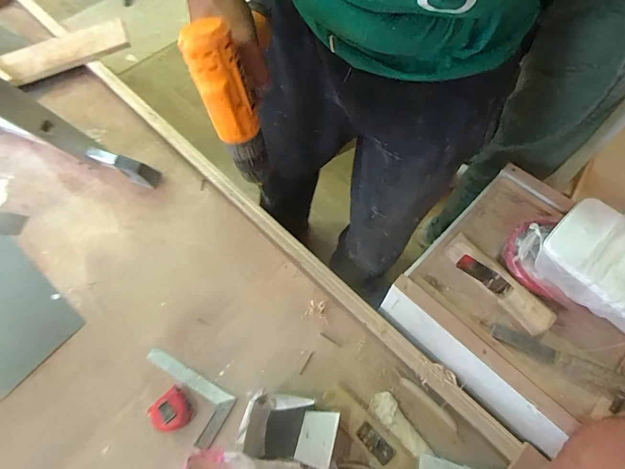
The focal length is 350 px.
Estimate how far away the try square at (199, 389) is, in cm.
67.2
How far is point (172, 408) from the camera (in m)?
0.620
